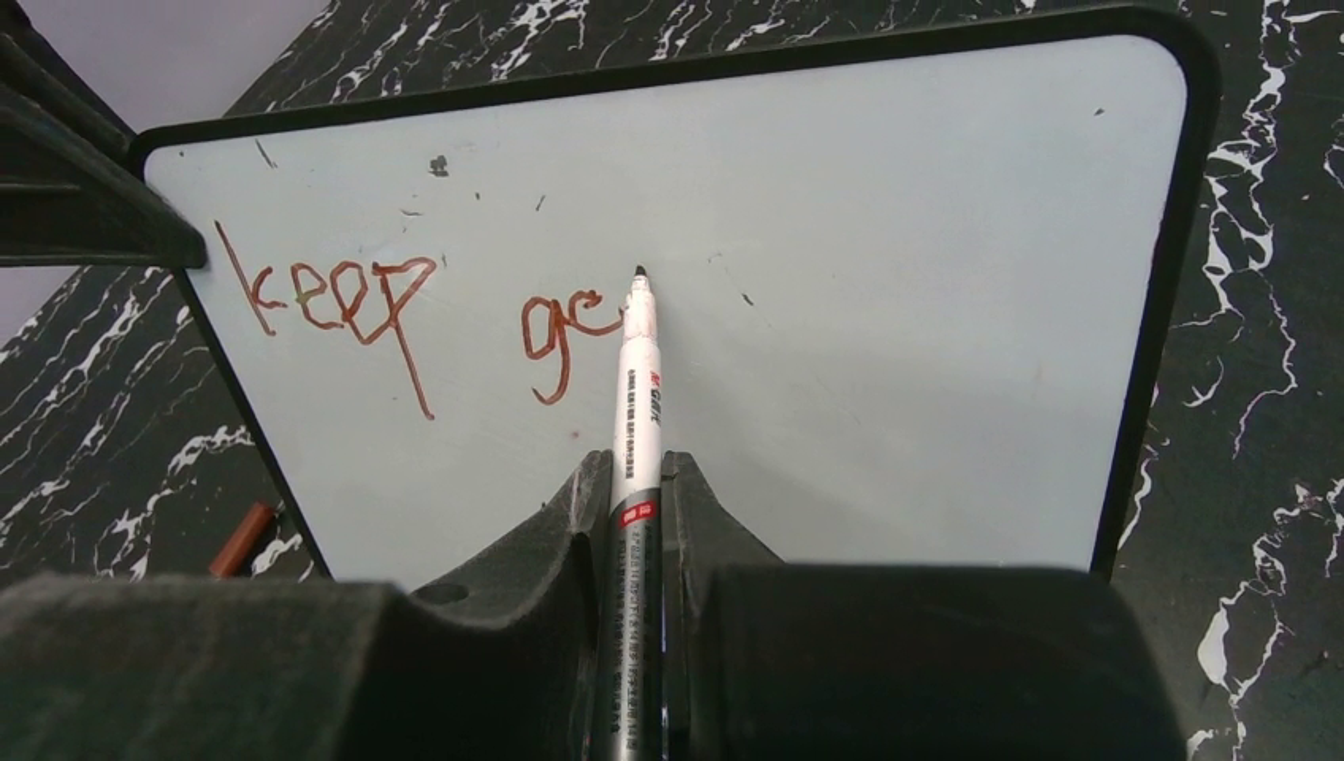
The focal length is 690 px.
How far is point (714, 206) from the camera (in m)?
0.17
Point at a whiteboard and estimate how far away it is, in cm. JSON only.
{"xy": [883, 214], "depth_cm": 16.5}
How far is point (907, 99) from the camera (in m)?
0.15
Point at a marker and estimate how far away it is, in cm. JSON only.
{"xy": [628, 712], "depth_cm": 9.1}
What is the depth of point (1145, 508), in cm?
26.6
